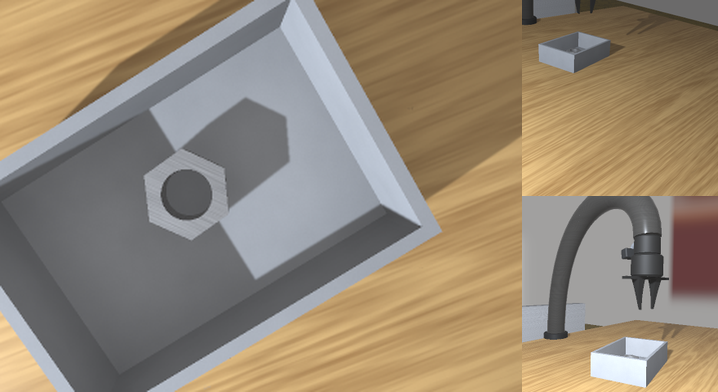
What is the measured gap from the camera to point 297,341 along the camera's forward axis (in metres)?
0.271

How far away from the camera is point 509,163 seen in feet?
0.888

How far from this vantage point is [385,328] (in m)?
0.274

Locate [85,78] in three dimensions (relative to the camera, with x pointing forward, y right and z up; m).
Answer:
(0.252, -0.090, 0.060)

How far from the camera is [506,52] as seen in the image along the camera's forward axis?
266 mm

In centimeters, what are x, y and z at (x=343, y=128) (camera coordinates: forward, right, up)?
(25.0, 4.1, 3.3)

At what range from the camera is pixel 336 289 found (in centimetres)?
21.7

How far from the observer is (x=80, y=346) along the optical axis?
241mm

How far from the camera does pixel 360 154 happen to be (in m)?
0.247

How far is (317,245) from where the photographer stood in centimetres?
26.4

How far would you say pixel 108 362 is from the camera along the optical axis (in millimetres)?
259

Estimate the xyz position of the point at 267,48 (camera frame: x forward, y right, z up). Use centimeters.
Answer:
(25.4, 0.3, 7.4)
